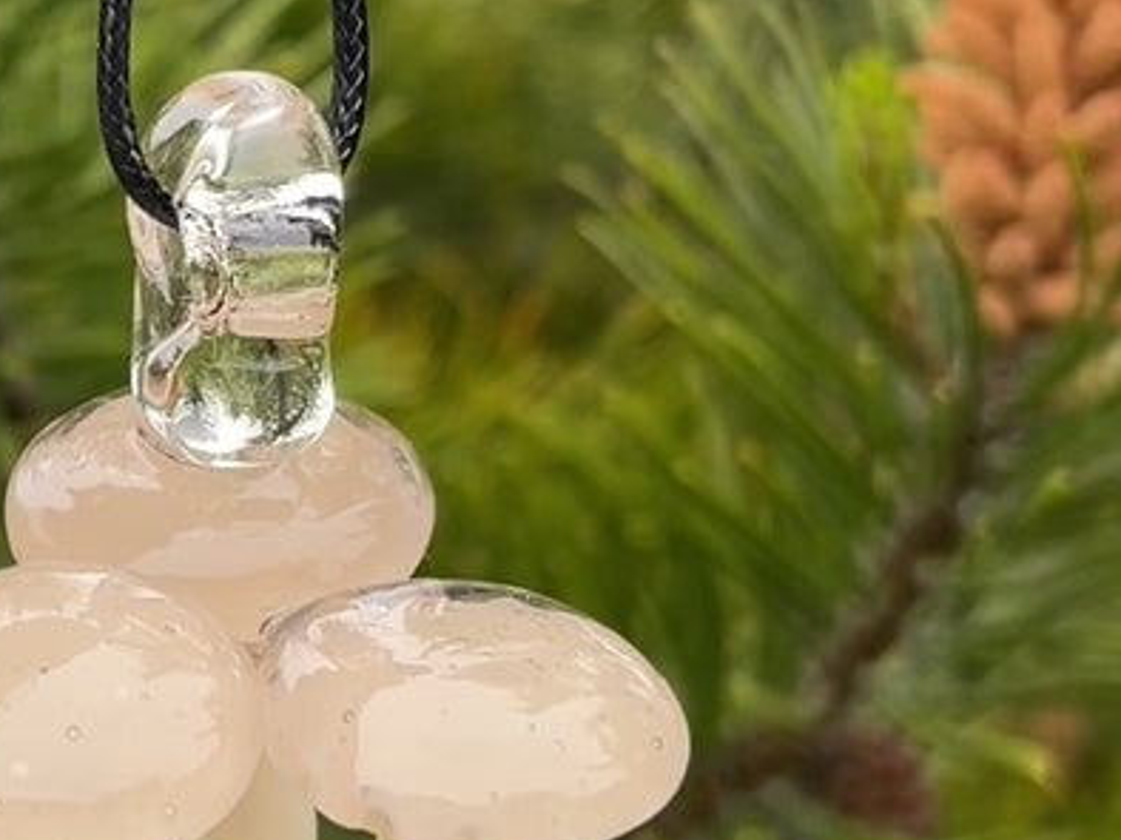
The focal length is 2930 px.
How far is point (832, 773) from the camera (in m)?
0.164
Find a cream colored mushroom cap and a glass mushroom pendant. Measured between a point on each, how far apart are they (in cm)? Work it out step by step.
Cream colored mushroom cap: at (223, 511), depth ≈ 13.5 cm
Glass mushroom pendant: at (243, 681), depth ≈ 12.1 cm
Gap across the image ≈ 0.5 cm
Depth gap = 13.5 − 12.1 = 1.4 cm
Total distance = √(gap across the image² + depth gap²) = √(0.5² + 1.4²) = 1.5 cm
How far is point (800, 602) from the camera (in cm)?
16.1
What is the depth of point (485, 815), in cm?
11.8
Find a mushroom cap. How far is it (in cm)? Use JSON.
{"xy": [470, 721], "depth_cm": 11.8}
